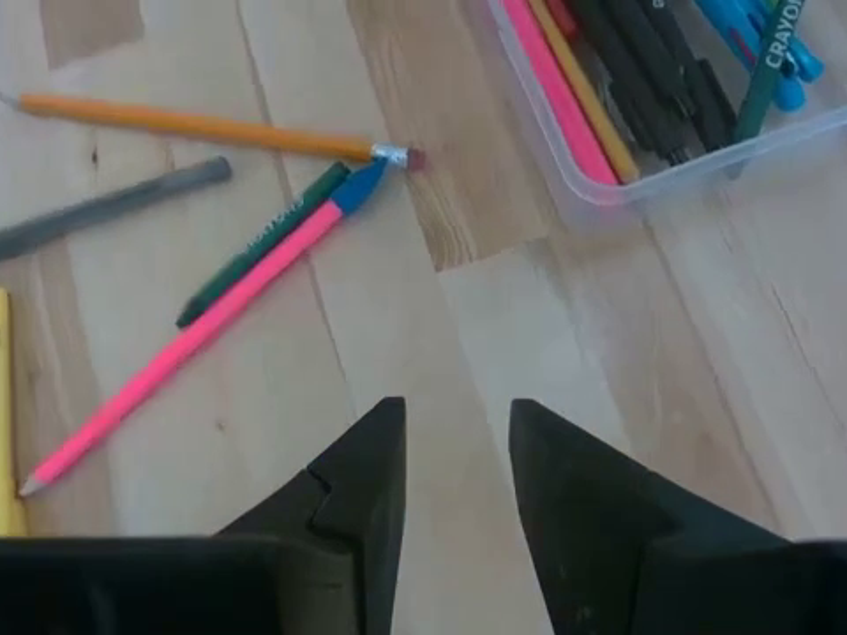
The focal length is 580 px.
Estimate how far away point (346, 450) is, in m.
0.08
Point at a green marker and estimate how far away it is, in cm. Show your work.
Pixel: (314, 196)
Endpoints: (176, 322), (346, 167)
Size in the image = √((346 - 176)² + (322 - 167)²) = 230 px
Actual size ≈ 8.8 cm
Depth = focal length × actual size / size in the image = 580 × 8.8 / 230 = 22.2 cm
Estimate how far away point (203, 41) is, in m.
0.25
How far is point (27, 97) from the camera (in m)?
0.25
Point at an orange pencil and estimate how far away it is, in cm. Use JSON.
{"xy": [126, 115], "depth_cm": 24.1}
